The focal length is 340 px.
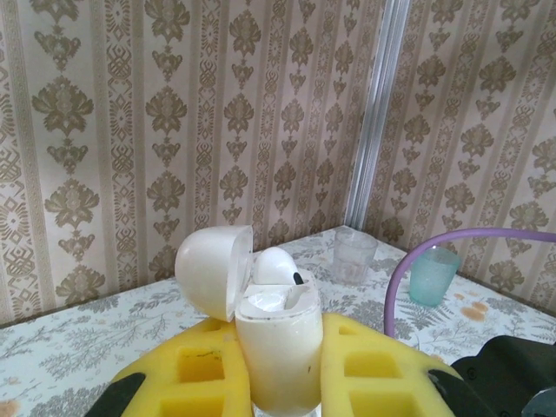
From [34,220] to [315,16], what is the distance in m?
0.613

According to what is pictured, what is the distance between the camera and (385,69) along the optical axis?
849 mm

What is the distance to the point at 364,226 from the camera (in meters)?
0.993

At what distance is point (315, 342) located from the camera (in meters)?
0.073

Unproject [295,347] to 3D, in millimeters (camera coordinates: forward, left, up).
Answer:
(70, -3, -29)

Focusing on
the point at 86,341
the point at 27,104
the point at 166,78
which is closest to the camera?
the point at 27,104

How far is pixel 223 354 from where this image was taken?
6.8 centimetres

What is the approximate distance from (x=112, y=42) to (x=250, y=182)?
0.345 m

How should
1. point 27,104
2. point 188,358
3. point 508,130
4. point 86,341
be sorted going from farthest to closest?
point 508,130 > point 86,341 > point 27,104 > point 188,358

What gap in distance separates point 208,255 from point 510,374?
175 mm

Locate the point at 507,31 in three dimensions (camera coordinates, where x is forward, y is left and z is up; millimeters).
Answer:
(672, -455, 356)

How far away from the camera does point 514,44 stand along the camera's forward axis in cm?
66.7

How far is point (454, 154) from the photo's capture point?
78.0cm

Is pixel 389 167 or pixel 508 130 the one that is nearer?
pixel 508 130

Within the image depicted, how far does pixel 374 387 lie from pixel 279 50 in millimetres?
674

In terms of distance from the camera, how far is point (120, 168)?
511 millimetres

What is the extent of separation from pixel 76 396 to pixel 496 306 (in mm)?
709

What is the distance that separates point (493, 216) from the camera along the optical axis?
0.740 meters

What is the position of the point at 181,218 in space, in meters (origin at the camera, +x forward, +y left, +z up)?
(0.613, 0.181, -0.017)

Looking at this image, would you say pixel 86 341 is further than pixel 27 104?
Yes

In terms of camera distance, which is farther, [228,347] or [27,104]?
[27,104]

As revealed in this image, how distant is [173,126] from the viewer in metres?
0.548

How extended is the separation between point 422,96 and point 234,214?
1.753 ft
